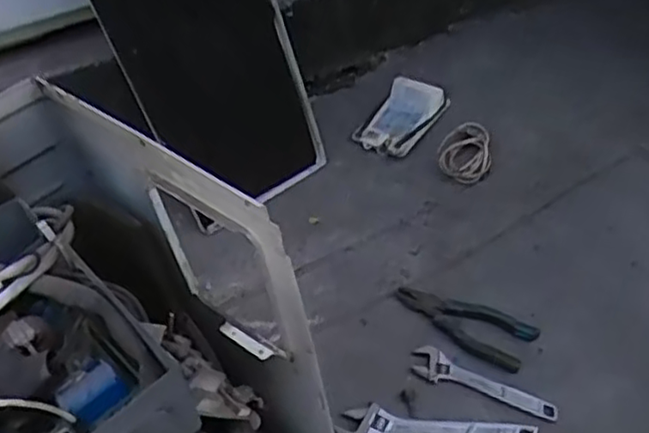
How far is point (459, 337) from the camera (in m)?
0.941
